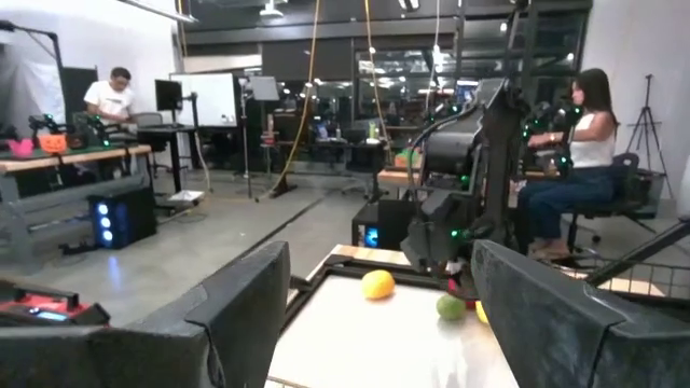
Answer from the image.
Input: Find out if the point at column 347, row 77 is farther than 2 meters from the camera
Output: yes
